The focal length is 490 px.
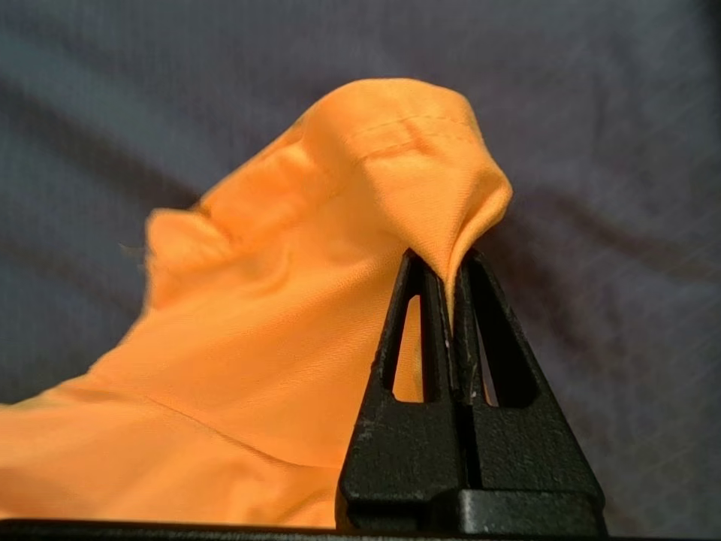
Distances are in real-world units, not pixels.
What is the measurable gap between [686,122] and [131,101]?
194 millimetres

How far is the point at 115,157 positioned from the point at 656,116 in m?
0.191

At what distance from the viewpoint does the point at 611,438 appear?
0.468 feet

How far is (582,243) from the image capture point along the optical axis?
0.147 metres

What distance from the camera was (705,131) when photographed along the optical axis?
13.8 centimetres

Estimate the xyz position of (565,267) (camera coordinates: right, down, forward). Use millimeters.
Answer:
(65, -1, 148)

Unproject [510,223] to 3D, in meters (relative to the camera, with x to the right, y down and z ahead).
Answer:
(0.048, -0.015, 0.154)

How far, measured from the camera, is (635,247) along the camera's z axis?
0.468 feet

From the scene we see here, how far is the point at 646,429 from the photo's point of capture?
140mm

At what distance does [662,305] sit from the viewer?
140 mm

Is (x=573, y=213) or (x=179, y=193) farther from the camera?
(x=179, y=193)

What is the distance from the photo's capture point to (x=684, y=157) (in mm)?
139

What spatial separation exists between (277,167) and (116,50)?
3.68 inches

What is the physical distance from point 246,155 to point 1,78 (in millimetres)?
112

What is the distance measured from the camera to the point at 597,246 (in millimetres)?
146

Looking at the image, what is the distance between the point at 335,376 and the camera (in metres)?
0.150

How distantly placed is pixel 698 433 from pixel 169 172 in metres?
0.197

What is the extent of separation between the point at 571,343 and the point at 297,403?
0.289 feet

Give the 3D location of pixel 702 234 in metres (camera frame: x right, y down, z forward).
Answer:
(0.103, -0.011, 0.137)

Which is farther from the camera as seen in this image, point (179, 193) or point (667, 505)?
point (179, 193)

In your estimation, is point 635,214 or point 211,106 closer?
point 635,214
